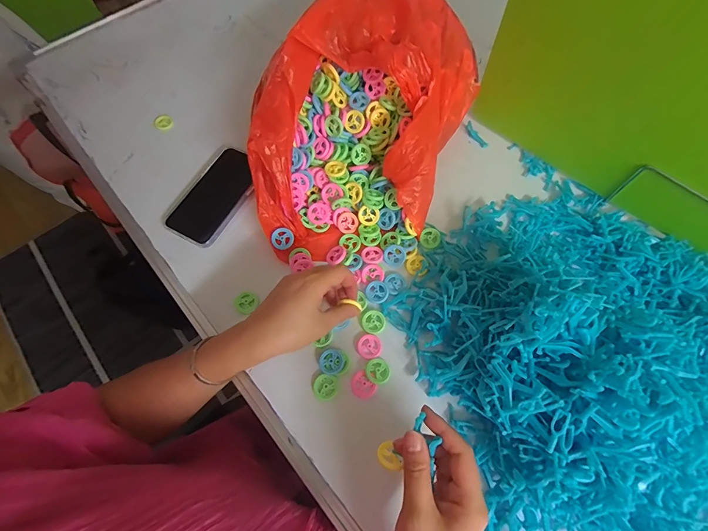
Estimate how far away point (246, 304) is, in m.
0.429
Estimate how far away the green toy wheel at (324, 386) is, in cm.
38.7
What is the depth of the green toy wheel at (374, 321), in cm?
41.6
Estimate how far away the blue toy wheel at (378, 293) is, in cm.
42.7
